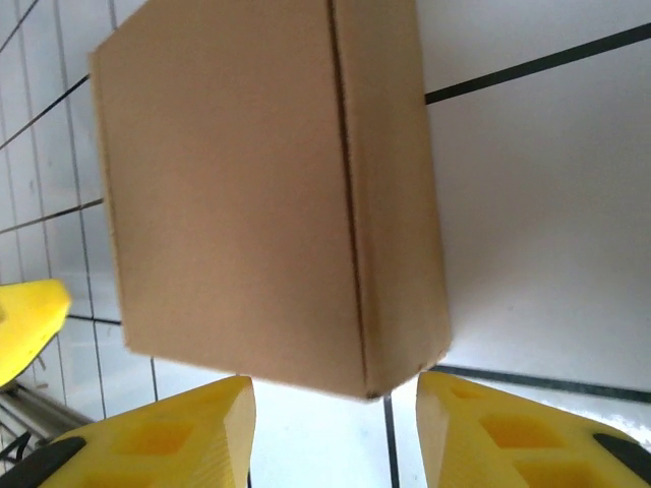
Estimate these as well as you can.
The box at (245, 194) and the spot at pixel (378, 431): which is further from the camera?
the spot at pixel (378, 431)
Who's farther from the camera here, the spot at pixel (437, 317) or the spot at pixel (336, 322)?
the spot at pixel (437, 317)
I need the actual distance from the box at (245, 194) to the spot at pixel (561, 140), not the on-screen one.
0.100 m
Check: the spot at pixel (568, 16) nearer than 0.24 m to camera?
yep
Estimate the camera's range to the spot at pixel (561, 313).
0.123 m
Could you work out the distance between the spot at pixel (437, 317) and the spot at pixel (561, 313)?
0.038 m
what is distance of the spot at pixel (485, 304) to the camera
0.138 m
